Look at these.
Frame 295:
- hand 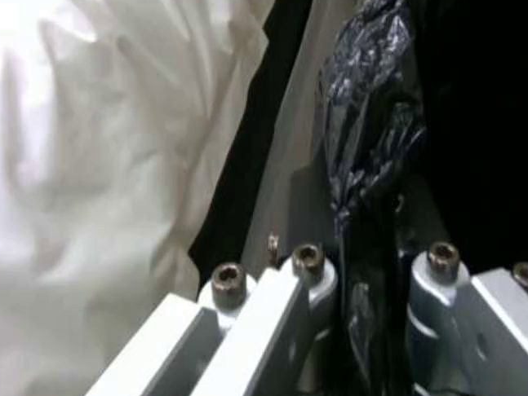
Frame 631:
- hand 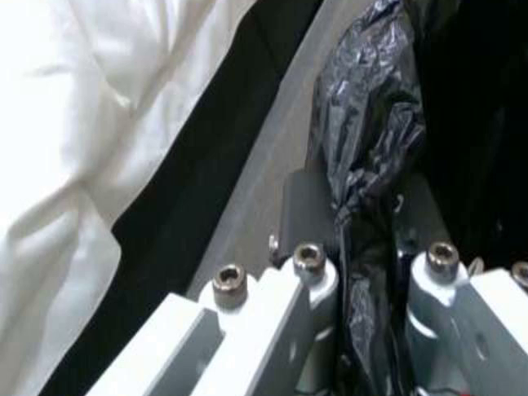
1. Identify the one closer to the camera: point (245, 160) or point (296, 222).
point (296, 222)
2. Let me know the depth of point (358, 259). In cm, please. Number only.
10.4
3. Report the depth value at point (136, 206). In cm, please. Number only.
38.4
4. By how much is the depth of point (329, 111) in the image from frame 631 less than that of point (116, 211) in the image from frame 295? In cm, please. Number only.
23.1
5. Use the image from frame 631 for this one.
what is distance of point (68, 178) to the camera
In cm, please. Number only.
27.4
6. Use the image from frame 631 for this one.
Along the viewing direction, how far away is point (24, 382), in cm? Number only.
26.2
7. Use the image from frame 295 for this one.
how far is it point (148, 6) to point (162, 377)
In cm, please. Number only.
41.8
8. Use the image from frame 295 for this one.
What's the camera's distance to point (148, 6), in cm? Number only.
43.7
